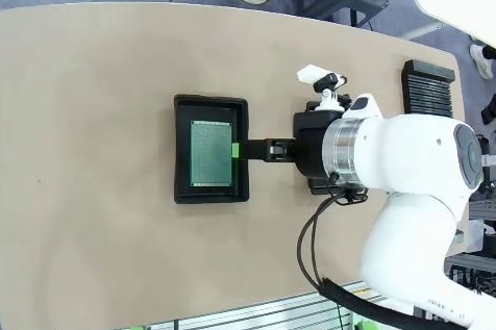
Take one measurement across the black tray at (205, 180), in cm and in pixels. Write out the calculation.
Real span ≈ 19.0 cm
Opposite edges: (211, 97), (211, 202)
Apparent span = 202 − 97 = 105 px
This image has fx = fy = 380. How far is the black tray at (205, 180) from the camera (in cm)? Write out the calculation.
Depth = focal length × real span ÷ apparent span = 380 × 19.0 ÷ 105 = 68.8 cm
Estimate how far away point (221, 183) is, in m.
0.691
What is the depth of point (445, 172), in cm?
34.3
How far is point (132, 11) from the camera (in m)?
0.593
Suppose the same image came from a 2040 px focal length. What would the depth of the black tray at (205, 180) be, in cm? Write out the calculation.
Depth = focal length × real span ÷ apparent span = 2040 × 19.0 ÷ 105 = 369.1 cm
